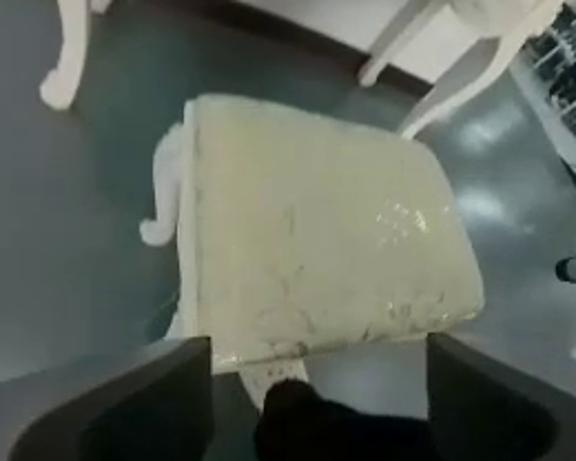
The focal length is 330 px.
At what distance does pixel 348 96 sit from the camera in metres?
1.122

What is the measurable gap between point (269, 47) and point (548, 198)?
1844 mm

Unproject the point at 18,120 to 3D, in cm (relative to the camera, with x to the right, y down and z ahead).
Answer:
(-58.9, -21.5, 60.3)

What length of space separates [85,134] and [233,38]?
0.580 meters

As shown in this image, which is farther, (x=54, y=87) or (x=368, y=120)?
(x=368, y=120)

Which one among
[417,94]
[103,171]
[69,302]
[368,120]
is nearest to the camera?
[69,302]

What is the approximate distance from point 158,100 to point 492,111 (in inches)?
75.60

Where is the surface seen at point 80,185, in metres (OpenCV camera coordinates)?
(-0.417, -0.081, 0.621)

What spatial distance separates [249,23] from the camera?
0.992 metres

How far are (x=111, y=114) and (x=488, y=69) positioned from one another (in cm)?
92.2

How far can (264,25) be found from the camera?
1006mm

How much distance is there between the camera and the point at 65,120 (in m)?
0.656

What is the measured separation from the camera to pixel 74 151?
637 millimetres

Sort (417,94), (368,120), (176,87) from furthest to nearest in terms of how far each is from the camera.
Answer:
(417,94), (368,120), (176,87)

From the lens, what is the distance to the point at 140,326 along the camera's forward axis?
605mm

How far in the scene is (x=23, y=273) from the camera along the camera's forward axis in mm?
527

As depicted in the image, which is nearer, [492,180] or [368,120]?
[368,120]

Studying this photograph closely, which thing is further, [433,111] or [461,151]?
[461,151]

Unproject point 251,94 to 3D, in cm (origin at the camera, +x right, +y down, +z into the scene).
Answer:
(-11.3, -39.7, 92.7)

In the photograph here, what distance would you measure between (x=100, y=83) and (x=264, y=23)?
0.579 meters

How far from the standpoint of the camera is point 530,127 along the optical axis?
1.980 metres

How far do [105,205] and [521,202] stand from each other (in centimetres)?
182.4

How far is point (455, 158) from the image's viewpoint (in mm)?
1364
